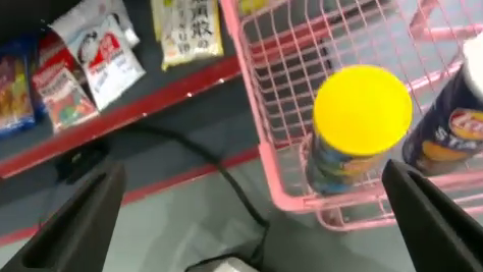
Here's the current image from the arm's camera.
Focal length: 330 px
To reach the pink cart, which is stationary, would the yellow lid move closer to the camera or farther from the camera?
farther
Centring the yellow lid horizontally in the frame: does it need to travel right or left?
left
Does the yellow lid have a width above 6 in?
nope
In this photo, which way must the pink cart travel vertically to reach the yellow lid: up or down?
down
